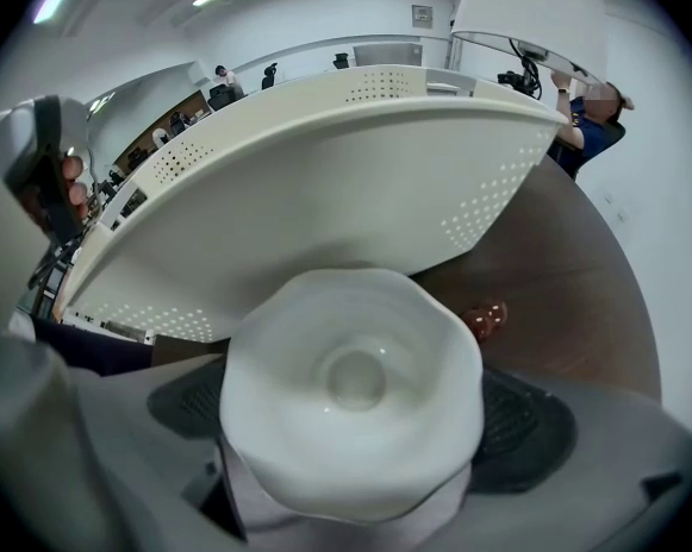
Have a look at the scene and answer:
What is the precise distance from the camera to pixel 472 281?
0.158 meters

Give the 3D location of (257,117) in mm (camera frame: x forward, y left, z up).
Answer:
(174, 117, 210)

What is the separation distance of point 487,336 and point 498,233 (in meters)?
0.143

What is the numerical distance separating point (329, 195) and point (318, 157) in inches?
0.52

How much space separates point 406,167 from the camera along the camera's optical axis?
0.167 feet

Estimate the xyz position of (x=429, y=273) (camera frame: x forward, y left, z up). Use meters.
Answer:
(0.167, -0.082, 0.003)

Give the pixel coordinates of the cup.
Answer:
[354, 372]

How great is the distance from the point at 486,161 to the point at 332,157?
0.209 feet

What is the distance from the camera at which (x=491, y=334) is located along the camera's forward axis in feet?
0.348

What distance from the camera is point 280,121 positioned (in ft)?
0.614

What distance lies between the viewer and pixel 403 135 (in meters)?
0.039

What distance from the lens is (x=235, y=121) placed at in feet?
0.552

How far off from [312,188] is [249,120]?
0.251m

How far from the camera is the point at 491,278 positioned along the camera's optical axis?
0.155 m

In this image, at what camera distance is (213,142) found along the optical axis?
176 mm
